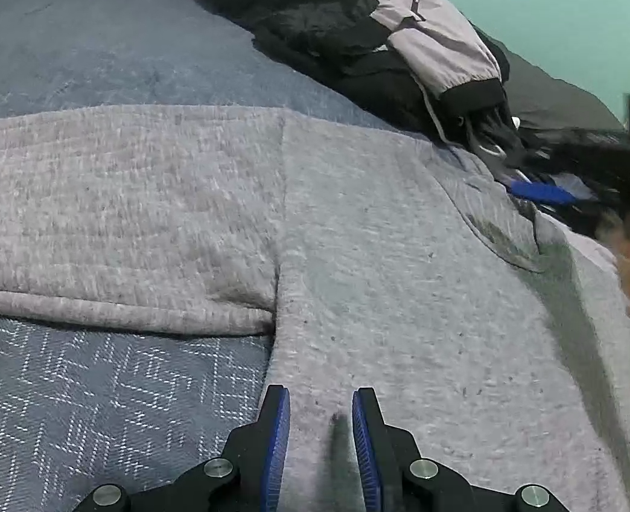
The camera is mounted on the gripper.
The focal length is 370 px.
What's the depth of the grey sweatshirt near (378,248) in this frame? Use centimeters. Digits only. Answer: 22.2
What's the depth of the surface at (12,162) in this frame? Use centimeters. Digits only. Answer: 15.1
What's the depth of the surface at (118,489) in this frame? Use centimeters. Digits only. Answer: 6.1
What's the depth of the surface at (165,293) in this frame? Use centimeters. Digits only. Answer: 14.3
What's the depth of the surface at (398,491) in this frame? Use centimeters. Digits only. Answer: 6.8
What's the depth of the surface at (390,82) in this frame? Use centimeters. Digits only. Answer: 40.9
